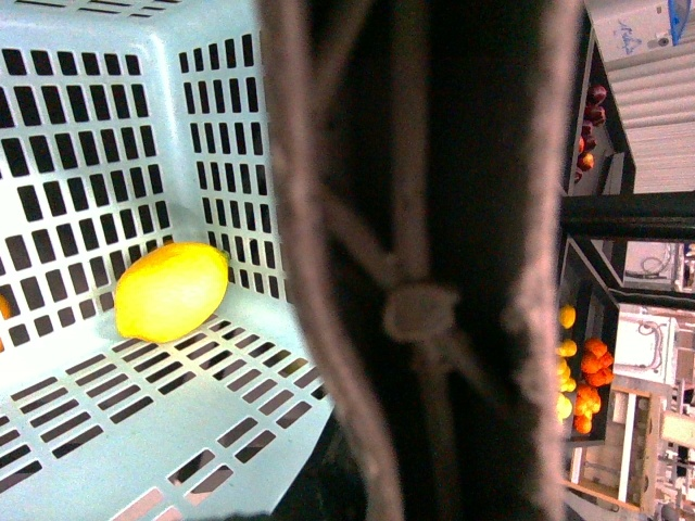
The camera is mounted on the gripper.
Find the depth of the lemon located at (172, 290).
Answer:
approximately 29.2 cm
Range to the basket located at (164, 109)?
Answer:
approximately 29.4 cm
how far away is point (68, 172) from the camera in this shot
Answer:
approximately 26.4 cm
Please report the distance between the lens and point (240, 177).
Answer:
approximately 28.6 cm
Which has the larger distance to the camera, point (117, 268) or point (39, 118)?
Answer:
point (117, 268)
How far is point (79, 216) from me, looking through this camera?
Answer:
approximately 27.3 cm
